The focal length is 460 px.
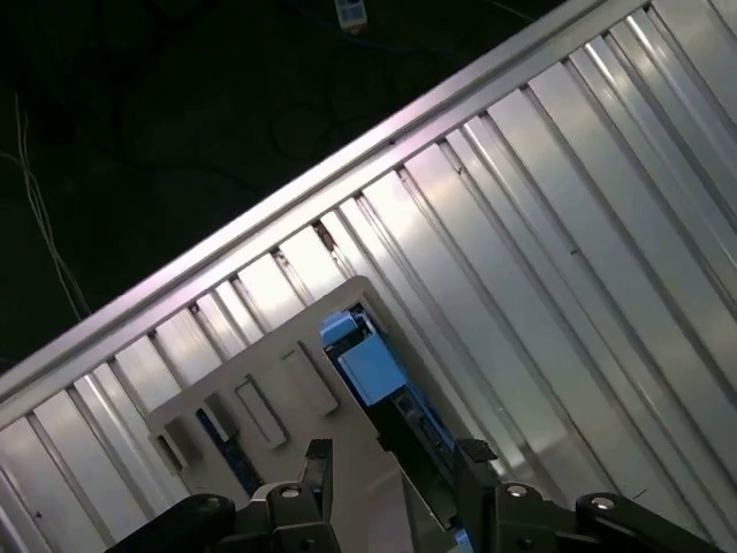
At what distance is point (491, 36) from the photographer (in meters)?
1.210

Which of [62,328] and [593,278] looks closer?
[593,278]

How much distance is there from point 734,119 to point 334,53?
3.434 ft

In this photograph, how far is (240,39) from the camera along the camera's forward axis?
121.6 centimetres

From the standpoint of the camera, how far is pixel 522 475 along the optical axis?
0.358 m

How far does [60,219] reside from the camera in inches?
48.24

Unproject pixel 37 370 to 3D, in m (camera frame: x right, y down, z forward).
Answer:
(-0.266, 0.070, 0.365)

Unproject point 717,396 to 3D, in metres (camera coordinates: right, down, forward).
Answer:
(0.277, 0.090, 0.355)

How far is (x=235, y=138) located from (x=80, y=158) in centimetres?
43.0

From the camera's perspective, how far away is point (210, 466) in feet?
1.161

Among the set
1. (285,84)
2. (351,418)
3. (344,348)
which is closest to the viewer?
(344,348)

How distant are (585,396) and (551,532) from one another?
29.3cm

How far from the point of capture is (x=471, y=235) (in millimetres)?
365

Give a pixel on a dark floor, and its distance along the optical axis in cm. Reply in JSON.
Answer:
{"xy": [173, 138], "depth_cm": 121.6}

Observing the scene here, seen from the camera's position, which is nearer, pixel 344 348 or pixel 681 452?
pixel 344 348

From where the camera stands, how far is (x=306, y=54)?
121.1 cm

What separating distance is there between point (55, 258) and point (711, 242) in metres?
1.410

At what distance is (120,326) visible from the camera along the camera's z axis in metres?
0.373
